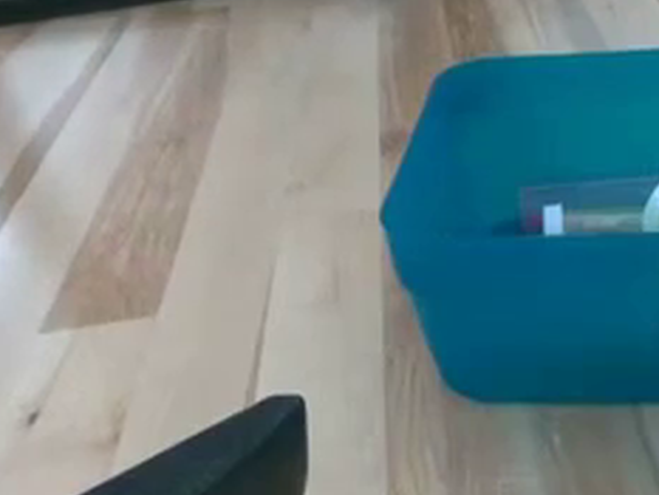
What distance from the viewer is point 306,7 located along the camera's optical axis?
639mm

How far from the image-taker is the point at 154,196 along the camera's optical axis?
455mm

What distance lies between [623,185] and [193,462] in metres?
0.264

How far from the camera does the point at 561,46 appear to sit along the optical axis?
1.671 ft

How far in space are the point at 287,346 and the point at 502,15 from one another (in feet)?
1.038

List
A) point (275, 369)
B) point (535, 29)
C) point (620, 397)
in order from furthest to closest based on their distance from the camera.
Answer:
point (535, 29) → point (275, 369) → point (620, 397)

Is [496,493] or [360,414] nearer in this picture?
[496,493]

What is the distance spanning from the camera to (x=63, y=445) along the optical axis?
32.0 centimetres

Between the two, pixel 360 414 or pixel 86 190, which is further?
pixel 86 190

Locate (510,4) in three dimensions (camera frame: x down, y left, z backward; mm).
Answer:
(-155, -116, -578)

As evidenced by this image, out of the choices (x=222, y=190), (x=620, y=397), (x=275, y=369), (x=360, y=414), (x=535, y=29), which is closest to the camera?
(x=620, y=397)

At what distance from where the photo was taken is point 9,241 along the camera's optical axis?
17.55 inches

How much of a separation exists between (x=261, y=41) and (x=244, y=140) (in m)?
0.137

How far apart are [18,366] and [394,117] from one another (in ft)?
0.707

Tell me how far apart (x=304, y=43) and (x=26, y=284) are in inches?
9.87

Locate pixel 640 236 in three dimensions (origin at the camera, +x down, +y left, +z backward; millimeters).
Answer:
(-3, -81, -230)

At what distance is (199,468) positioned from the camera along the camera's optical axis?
0.282 feet

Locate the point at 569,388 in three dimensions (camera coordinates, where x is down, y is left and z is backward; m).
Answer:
(0.044, -0.075, -0.276)

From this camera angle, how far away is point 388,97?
19.53 inches

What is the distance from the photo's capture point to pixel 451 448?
27.7 cm

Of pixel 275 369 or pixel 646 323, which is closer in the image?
pixel 646 323

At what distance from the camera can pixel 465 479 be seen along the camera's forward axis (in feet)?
0.872

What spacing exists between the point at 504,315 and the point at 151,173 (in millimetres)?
259
